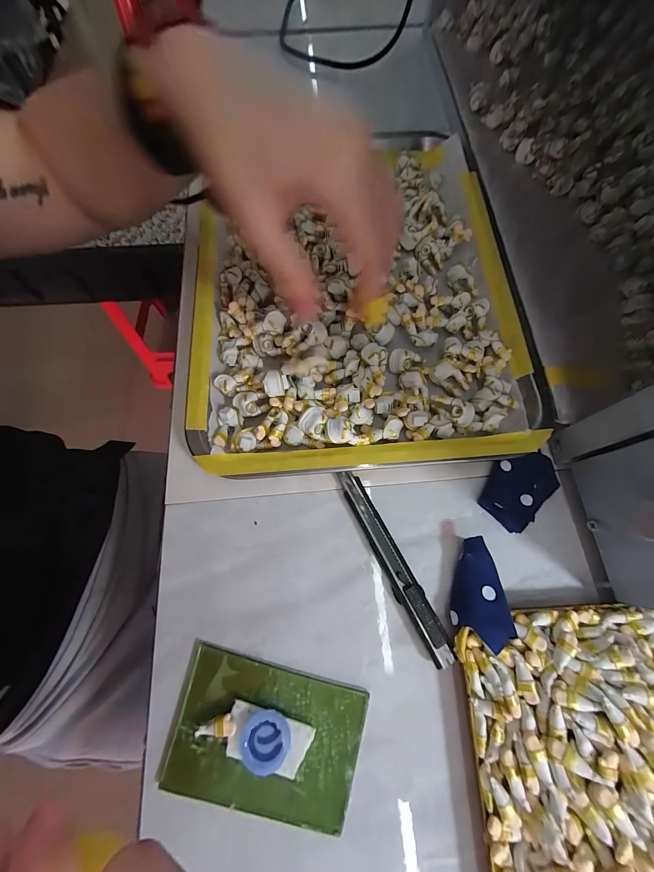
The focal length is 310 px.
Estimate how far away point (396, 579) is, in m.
0.20
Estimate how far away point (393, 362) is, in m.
0.25
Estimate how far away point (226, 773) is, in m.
0.17
